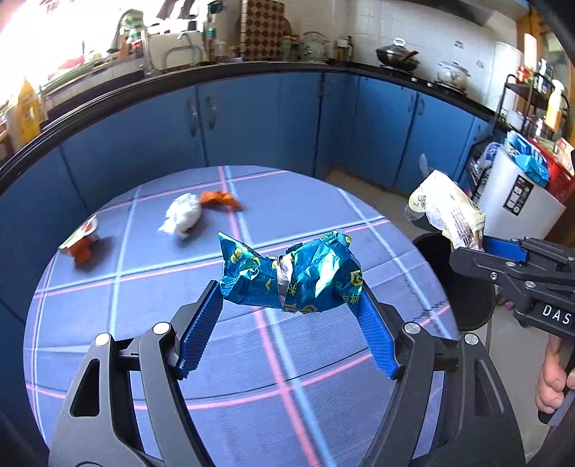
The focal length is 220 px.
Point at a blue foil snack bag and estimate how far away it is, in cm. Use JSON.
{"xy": [318, 274], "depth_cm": 9.9}
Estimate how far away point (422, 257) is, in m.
0.249
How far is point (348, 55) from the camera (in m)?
1.278
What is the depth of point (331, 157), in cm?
146.3
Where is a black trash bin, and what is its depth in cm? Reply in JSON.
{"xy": [472, 297], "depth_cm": 34.1}
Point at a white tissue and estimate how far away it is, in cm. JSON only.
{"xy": [184, 211], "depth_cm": 26.0}
